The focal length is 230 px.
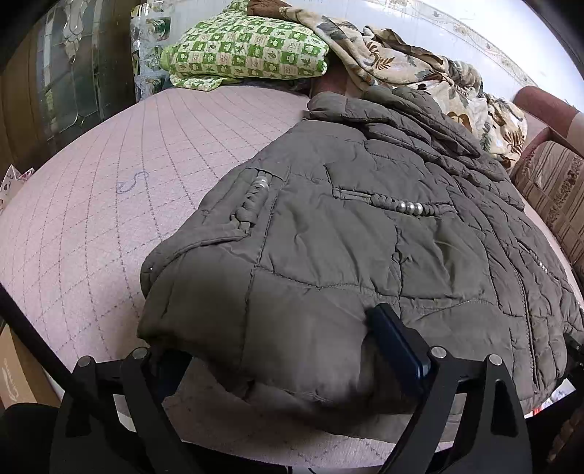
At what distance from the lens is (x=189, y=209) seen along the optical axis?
0.546 ft

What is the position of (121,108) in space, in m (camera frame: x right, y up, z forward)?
(-0.768, 0.611, 0.663)

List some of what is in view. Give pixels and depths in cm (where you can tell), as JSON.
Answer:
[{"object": "pink quilted bed cover", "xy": [109, 175], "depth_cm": 19.2}, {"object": "green checked pillow", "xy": [248, 50]}, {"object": "grey-brown quilted puffer jacket", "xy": [365, 237], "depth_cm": 13.8}, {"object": "leaf-print blanket", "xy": [419, 69], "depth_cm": 46.4}]

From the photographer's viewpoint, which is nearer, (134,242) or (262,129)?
(134,242)

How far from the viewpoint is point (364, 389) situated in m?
0.072

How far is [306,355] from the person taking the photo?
7.5 cm

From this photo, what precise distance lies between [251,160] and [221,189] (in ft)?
0.173

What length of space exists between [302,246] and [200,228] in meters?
0.054

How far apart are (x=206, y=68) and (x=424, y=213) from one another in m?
0.690

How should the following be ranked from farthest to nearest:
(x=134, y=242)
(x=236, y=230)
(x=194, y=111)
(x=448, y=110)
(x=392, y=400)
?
(x=448, y=110) → (x=194, y=111) → (x=134, y=242) → (x=236, y=230) → (x=392, y=400)

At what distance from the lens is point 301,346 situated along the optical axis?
0.252 ft

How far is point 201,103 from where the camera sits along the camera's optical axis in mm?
429

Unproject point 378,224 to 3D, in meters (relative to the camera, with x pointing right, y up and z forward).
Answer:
(0.062, 0.013, 0.151)

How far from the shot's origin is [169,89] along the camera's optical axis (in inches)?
20.40

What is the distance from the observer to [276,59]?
0.450 metres

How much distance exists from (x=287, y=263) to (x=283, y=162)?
0.350 feet

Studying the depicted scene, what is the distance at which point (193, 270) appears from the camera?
88 mm
